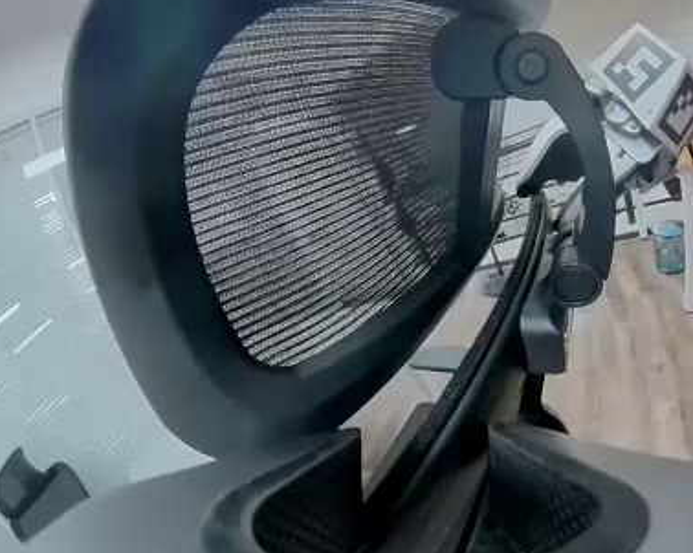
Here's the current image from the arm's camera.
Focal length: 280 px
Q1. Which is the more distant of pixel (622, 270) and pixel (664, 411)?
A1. Pixel (622, 270).

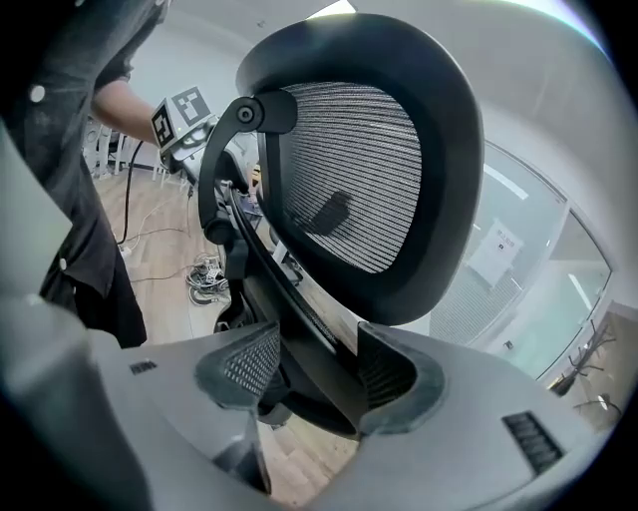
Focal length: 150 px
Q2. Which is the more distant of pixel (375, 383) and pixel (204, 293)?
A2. Pixel (204, 293).

